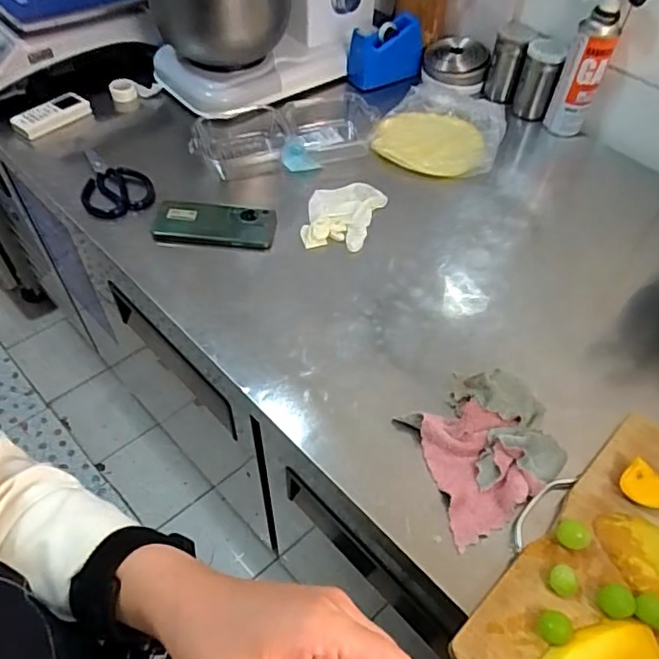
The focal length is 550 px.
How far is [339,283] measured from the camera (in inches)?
29.86

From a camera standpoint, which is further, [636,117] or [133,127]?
[133,127]

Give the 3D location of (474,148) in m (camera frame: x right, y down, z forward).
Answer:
(0.234, -0.281, 0.934)

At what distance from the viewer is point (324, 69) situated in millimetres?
1066

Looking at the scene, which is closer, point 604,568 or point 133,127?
point 604,568

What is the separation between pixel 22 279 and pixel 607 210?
1.416m

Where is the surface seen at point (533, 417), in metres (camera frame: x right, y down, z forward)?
(0.230, 0.102, 0.611)

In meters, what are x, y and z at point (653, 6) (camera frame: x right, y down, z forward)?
(0.467, -0.454, 0.862)

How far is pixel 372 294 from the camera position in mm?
745

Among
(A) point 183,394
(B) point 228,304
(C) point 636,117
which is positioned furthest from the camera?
(A) point 183,394

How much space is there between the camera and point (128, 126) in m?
1.039

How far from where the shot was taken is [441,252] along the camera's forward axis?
80.3 centimetres

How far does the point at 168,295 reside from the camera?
2.421ft

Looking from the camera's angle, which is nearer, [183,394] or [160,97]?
[160,97]

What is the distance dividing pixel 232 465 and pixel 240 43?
2.996 feet

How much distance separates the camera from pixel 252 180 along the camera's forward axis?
0.924m

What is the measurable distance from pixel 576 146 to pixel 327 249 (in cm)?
52.2

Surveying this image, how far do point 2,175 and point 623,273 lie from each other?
3.663 feet

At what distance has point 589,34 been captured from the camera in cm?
91.6

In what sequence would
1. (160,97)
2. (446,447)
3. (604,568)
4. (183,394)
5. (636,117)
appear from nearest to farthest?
1. (604,568)
2. (446,447)
3. (636,117)
4. (160,97)
5. (183,394)

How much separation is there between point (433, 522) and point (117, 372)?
1.189 m

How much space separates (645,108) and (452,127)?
0.985 ft

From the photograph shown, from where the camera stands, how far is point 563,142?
3.345 feet
